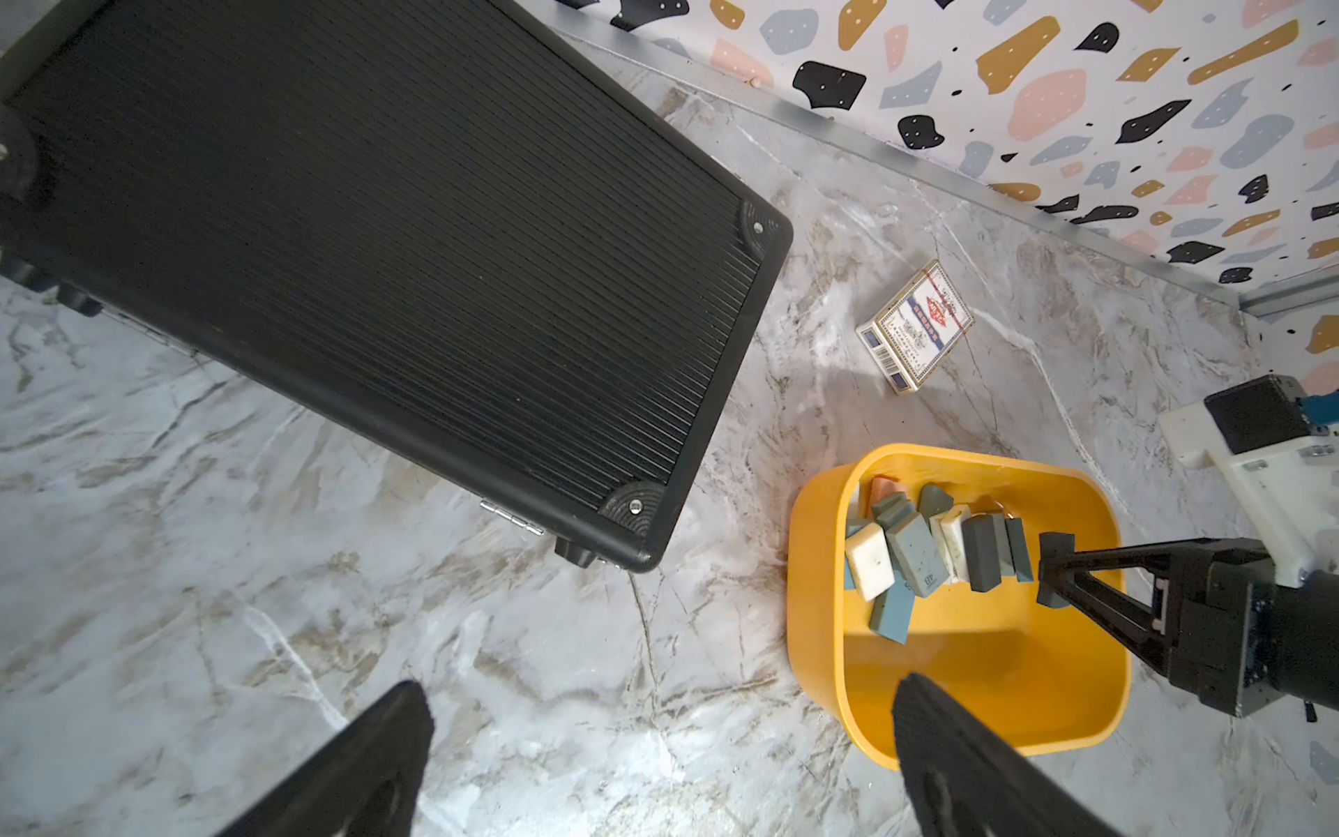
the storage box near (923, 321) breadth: 5.8 cm
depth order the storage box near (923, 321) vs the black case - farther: the storage box
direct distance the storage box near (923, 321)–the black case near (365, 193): 35.4 cm
